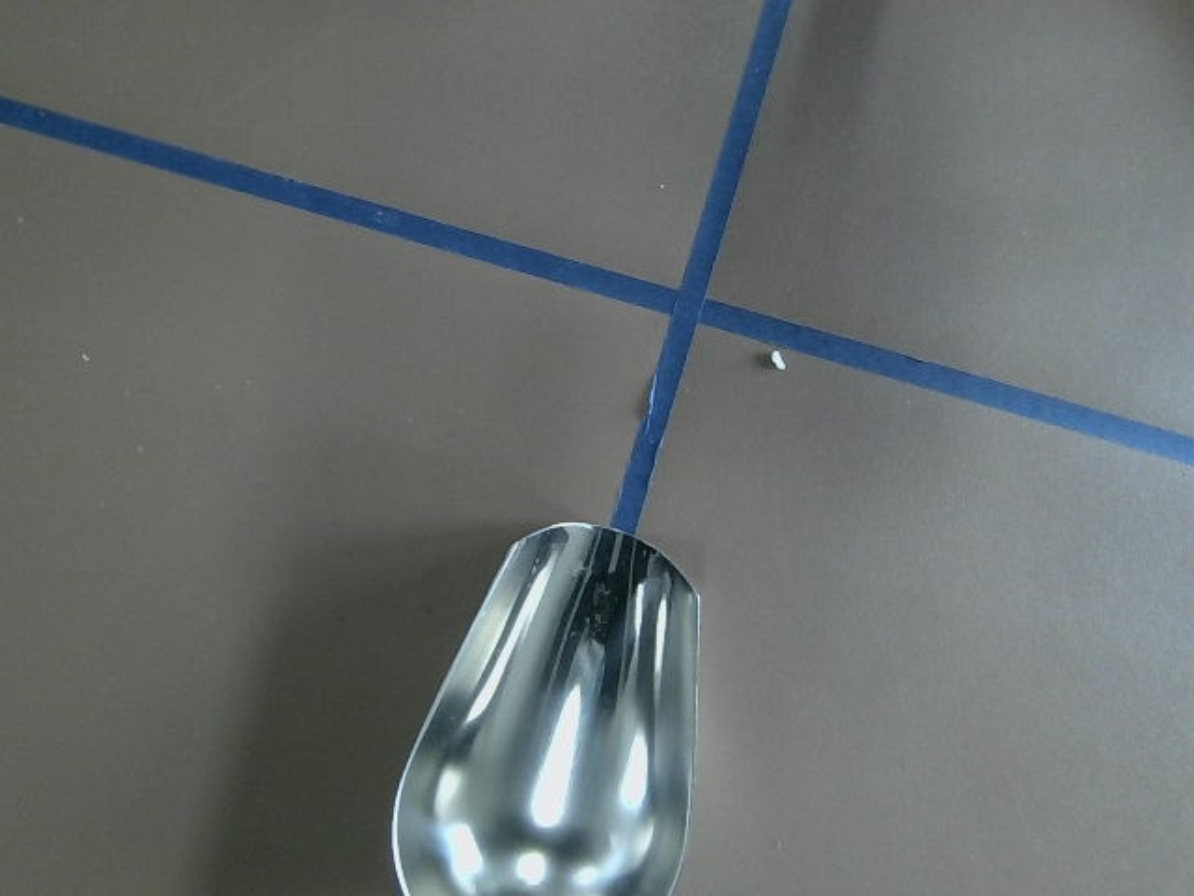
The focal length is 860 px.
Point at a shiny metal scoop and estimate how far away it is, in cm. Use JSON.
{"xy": [549, 775], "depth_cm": 29.5}
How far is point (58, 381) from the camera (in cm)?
32.6
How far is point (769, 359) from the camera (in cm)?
32.4
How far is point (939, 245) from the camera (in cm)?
32.5
